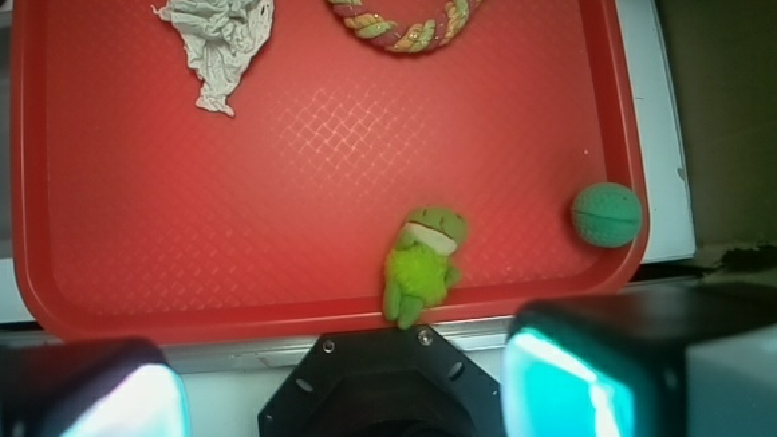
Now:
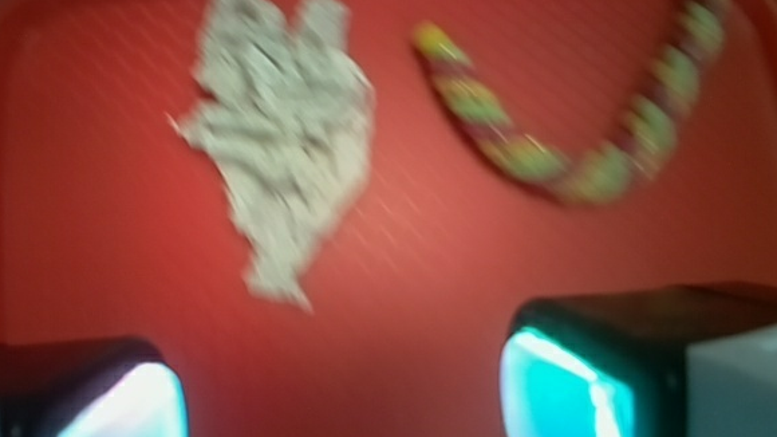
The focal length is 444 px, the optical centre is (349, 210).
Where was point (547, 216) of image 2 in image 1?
[387, 64]
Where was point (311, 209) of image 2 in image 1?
[235, 56]
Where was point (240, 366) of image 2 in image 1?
[190, 153]
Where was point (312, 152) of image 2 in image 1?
[236, 22]
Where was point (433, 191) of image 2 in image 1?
[313, 48]
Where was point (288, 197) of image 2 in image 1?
[222, 50]
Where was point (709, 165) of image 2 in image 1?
[508, 35]
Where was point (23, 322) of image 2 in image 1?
[57, 129]
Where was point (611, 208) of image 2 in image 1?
[432, 60]
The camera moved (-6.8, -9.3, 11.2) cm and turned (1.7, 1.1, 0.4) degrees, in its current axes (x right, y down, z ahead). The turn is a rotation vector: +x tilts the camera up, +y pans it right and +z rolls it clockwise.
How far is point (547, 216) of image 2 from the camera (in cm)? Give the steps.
Same point in image 1: (387, 64)
Lens distortion: small
Corrected for the turn = (387, 64) rotated by (-1.7, -1.1, -0.4) degrees = (377, 78)
Shift in x = 377 - 547 = -170 px
Pixels from centre = 377 - 349 = 28 px
Depth = (focal length × move right - pixels from centre × move ahead) / shift = (444 × (-6.8) - 28 × 11.2) / (-170) = (-3019.2 - 313.6) / (-170) = -3332.8 / (-170) = 19.6 cm
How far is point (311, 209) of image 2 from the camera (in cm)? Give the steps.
Same point in image 1: (235, 56)
Lens distortion: small
Corrected for the turn = (235, 56) rotated by (-1.7, -1.1, -0.4) degrees = (226, 71)
Shift in y = 71 - 209 = -138 px
Pixels from centre = 71 - 210 = -139 px
Depth = (focal length × move down - pixels from centre × move ahead) / shift = (444 × (-9.3) - (-139) × 11.2) / (-138) = (-4129.2 - (-1556.8)) / (-138) = -2572.4 / (-138) = 18.6 cm
